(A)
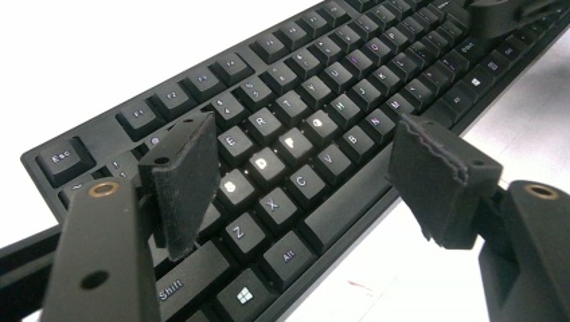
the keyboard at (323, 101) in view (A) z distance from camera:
16.4 cm
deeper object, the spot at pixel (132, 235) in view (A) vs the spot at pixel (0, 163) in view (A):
the spot at pixel (0, 163) in view (A)
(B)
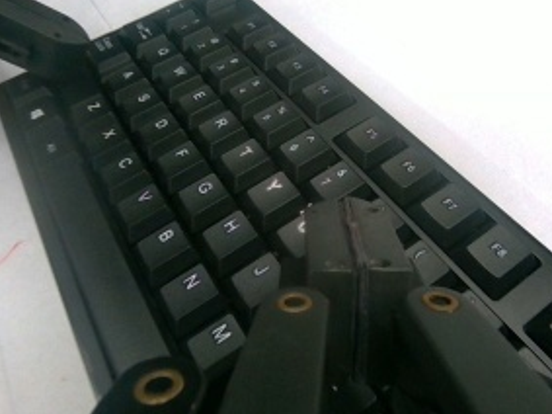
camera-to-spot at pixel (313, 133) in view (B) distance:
15.1 cm
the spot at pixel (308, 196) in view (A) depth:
13.7 cm
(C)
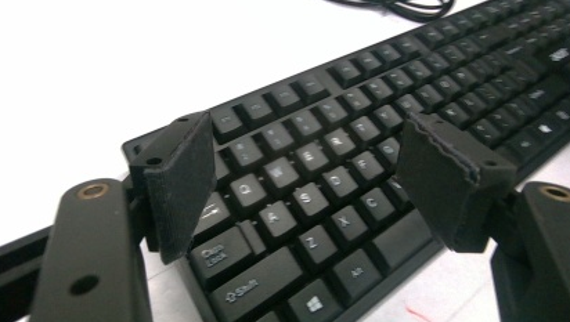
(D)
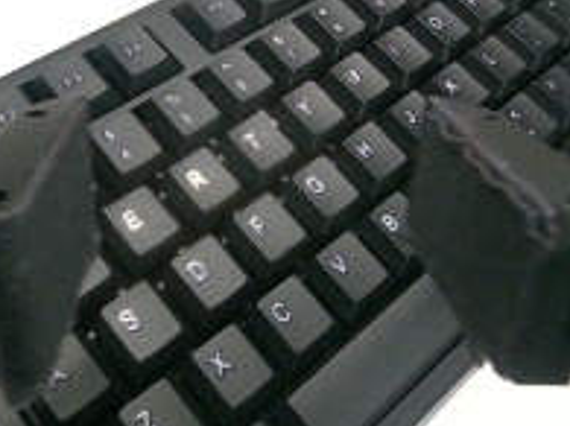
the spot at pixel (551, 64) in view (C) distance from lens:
23.2 cm
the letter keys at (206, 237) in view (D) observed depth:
14.7 cm
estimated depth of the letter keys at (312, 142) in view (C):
16.0 cm
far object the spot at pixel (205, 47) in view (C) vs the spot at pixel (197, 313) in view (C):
the spot at pixel (205, 47) in view (C)
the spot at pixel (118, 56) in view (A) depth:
18.3 cm
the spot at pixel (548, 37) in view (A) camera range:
22.7 cm
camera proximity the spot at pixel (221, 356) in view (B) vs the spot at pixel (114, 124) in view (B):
the spot at pixel (221, 356) in view (B)
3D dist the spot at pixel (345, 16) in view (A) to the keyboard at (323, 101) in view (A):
7.5 cm
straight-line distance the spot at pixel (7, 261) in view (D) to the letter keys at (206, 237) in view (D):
7.5 cm
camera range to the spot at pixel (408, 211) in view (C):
15.2 cm
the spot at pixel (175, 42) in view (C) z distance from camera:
21.4 cm
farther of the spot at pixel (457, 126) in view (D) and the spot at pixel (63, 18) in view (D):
the spot at pixel (63, 18) in view (D)
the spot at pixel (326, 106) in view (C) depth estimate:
17.4 cm
